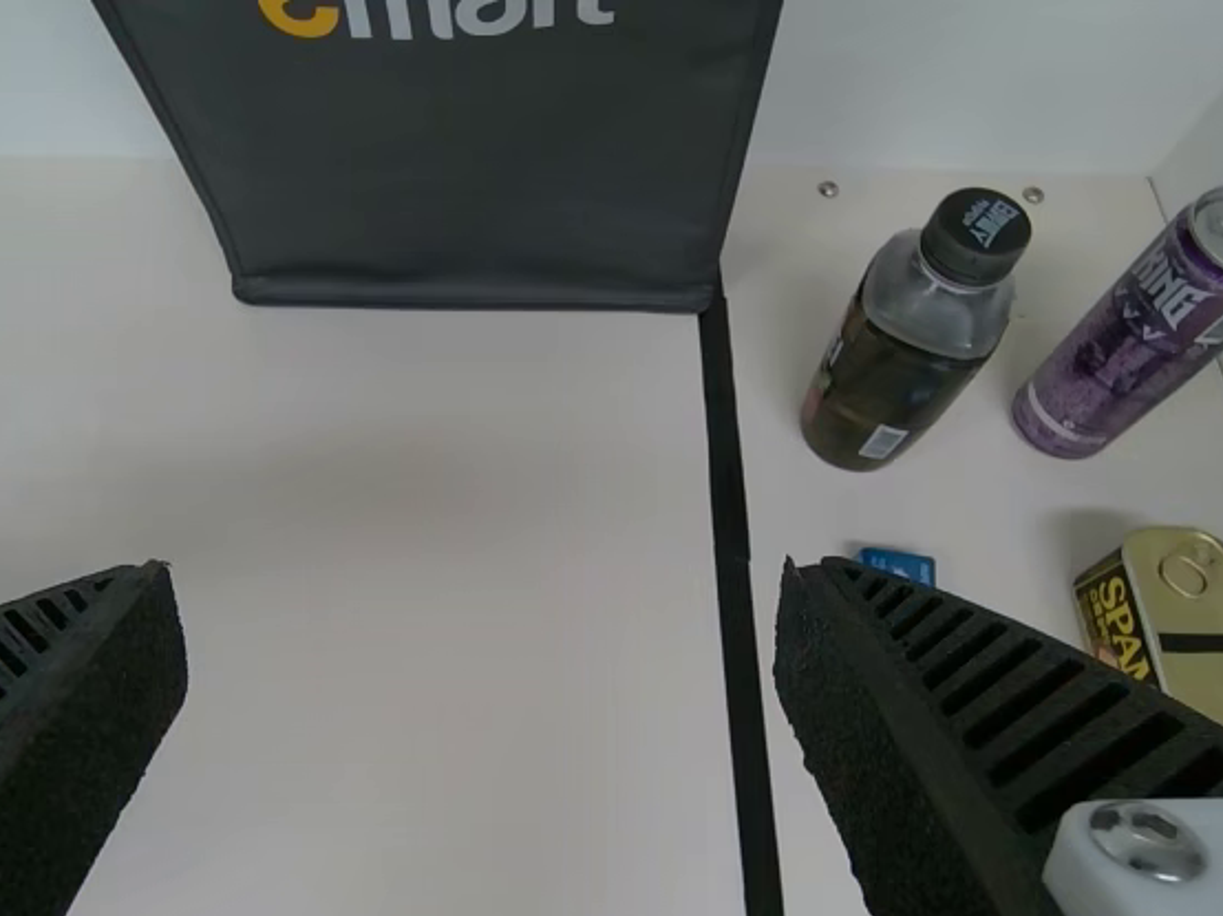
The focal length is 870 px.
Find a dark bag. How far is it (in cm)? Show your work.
Position in the image: (477, 179)
Edges: (177, 156), (742, 156)
Apparent size = 742 − 177 = 565 px
Real size ≈ 29.1 cm
Depth = focal length × real size / apparent size = 870 × 29.1 / 565 = 44.8 cm
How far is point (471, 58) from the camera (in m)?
0.391
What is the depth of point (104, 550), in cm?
47.0
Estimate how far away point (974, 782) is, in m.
0.073
